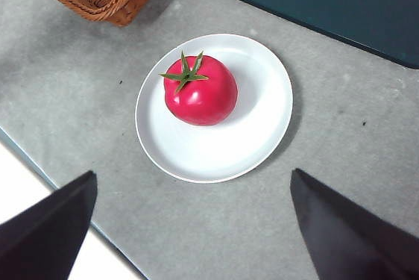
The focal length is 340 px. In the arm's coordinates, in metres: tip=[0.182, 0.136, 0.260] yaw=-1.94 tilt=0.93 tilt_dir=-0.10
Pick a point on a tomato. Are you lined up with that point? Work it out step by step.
Tomato: pixel (200, 90)
Where the gripper would land if lowered straight down: (276, 249)
Gap right in the picture ≈ -0.052 m
Gap up in the picture ≈ 0.142 m
Picture right, in the arm's axes = (cos(yaw), sin(yaw)) = (cos(-1.94), sin(-1.94)) = (-0.361, -0.933)
Picture up, in the arm's axes = (-sin(yaw), cos(yaw)) = (0.933, -0.361)
Move = gap right × picture right + gap up × picture up = -0.052 × (-0.361, -0.933) + 0.142 × (0.933, -0.361) = (0.151, -0.003) m
Goal = tip + move = (0.182, 0.136) + (0.151, -0.003) = (0.333, 0.133) m
Distance to move = √(0.151² + (-0.003)²) = 0.151 m
Lined up (within 0.02 m)? 0.151 ≥ 0.02, so no
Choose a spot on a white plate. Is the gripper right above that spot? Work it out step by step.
White plate: pixel (247, 138)
Where the gripper would land if lowered straight down: (276, 249)
Gap right in the picture ≈ -0.017 m
Gap up in the picture ≈ 0.110 m
Picture right, in the arm's axes = (cos(yaw), sin(yaw)) = (cos(-1.94), sin(-1.94)) = (-0.361, -0.933)
Picture up, in the arm's axes = (-sin(yaw), cos(yaw)) = (0.933, -0.361)
Move = gap right × picture right + gap up × picture up = -0.017 × (-0.361, -0.933) + 0.110 × (0.933, -0.361) = (0.109, -0.024) m
Goal = tip + move = (0.182, 0.136) + (0.109, -0.024) = (0.291, 0.112) m
Distance to move = √(0.109² + (-0.024)²) = 0.112 m
Lined up (within 0.02 m)? 0.112 ≥ 0.02, so no
